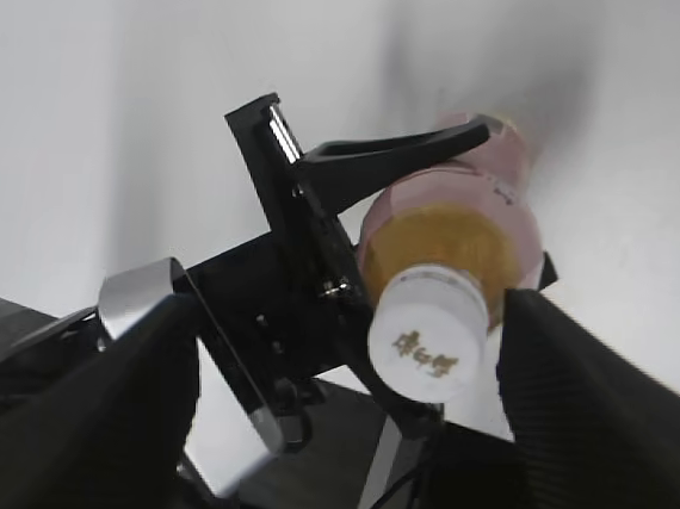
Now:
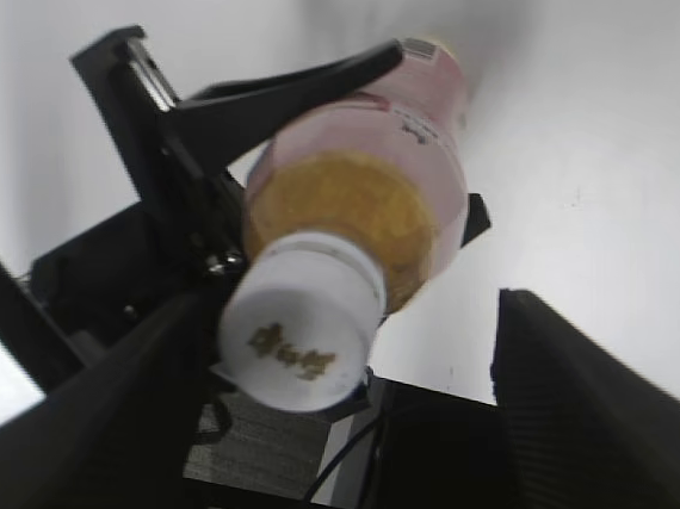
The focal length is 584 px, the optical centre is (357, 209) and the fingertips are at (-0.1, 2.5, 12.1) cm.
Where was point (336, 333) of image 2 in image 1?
[459, 342]
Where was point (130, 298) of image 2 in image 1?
[261, 309]
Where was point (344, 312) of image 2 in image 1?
[464, 327]
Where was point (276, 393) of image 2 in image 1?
[411, 386]
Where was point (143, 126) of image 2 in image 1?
[276, 173]
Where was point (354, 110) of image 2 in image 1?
[454, 173]
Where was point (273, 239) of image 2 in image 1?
[400, 268]
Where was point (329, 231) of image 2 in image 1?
[444, 265]
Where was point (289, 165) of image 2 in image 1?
[405, 213]
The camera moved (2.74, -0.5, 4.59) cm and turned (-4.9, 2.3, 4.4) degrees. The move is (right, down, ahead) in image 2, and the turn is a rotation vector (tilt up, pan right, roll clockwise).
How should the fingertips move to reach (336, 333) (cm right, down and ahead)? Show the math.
Match in image 1: (459, 342)
Lens distortion: small
Without the rotation = (459, 342) rotated by (4.9, -2.3, -4.4) degrees = (441, 283)
Disparity in x = 441 − 336 = 105 px
Pixels from centre = 441 − 357 = 84 px
Depth = (focal length × move right − pixels from centre × move ahead) / disparity = (584 × 2.74 − 84 × 4.59) / 105 = (1600.16 − 385.56) / 105 = 1214.6 / 105 = 11.6 cm
Right of the camera = (x − centre x) × depth / focal length = (336 − 357) × 11.6 / 584 = -0.4 cm
Down from the camera = (y − centre y) × depth / focal length = (333 − 209) × 11.6 / 584 = 2.5 cm
Offset = (right, down, depth) − fingertips = (-0.4, 2.5, 11.6) − (-0.1, 2.5, 12.1) = (-0.3, 0.0, -0.5) cm
Between the fingers? yes
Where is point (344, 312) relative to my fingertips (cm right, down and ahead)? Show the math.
Match in image 1: (464, 327)
Lens distortion: small
Without the rotation = (464, 327) rotated by (4.9, -2.3, -4.4) degrees = (445, 268)
Disparity in x = 445 − 344 = 101 px
Pixels from centre = 445 − 357 = 88 px
Depth = (focal length × move right − pixels from centre × move ahead) / disparity = (584 × 2.74 − 88 × 4.59) / 101 = (1600.16 − 403.92) / 101 = 1196.24 / 101 = 11.8 cm
Right of the camera = (x − centre x) × depth / focal length = (344 − 357) × 11.8 / 584 = -0.3 cm
Down from the camera = (y − centre y) × depth / focal length = (312 − 209) × 11.8 / 584 = 2.1 cm
Offset = (right, down, depth) − fingertips = (-0.3, 2.1, 11.8) − (-0.1, 2.5, 12.1) = (-0.2, -0.4, -0.3) cm
Between the fingers? yes
